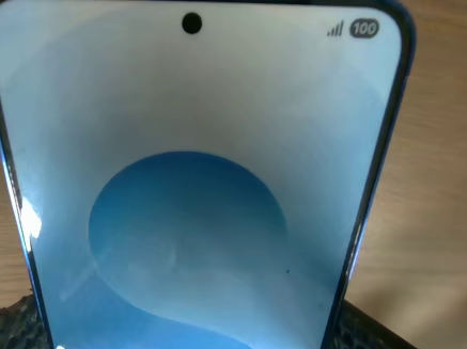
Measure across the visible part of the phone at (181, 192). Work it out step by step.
Actual size ≈ 7.7 cm
Opposite edges: (10, 192), (373, 192)
Apparent size = 373 − 10 = 363 px
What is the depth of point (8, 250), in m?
0.18
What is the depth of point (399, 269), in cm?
23.9
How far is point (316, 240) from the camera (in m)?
0.08
